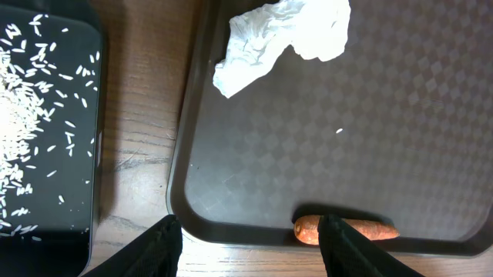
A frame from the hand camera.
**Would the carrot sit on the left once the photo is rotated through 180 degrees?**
yes

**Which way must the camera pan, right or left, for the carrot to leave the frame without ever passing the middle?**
left

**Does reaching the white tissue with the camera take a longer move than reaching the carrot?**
no

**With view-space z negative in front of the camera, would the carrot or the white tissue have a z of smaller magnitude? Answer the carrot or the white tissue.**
the white tissue

